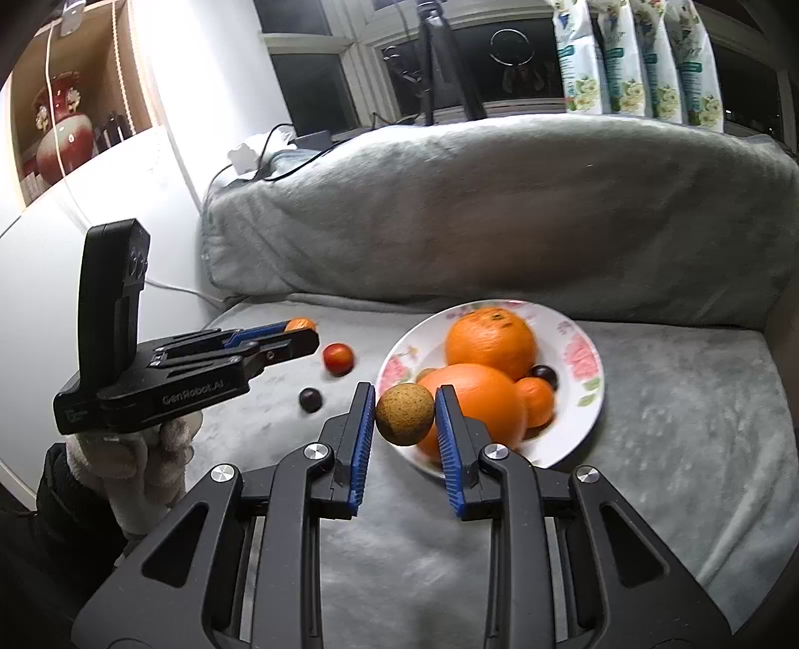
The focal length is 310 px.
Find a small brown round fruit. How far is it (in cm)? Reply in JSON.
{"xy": [403, 413], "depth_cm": 10.9}
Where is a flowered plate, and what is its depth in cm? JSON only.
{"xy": [582, 349], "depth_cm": 21.6}
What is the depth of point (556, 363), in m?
0.231
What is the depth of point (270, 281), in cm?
46.4
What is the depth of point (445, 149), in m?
0.234
